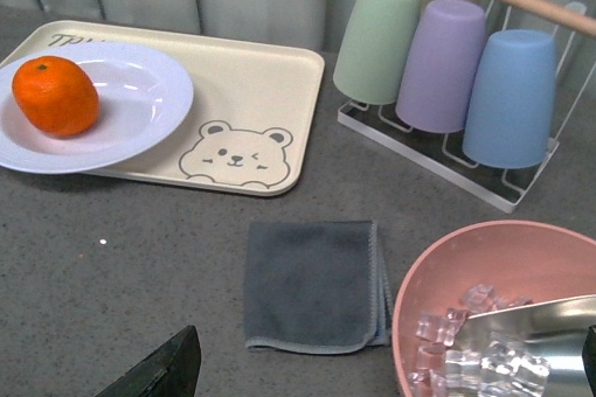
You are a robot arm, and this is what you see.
tool tip to the pink bowl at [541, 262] along axis ... 22 centimetres
the metal scoop left/right from fingers ... Right: 13 centimetres
sideways move to the grey cloth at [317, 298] ... Left: 3 centimetres
TCP to the metal scoop along tool axis ... 17 centimetres
the grey cloth forward distance from tips along the gripper's axis ... 23 centimetres
fingertip-to-pink bowl lateral offset ... Right: 14 centimetres
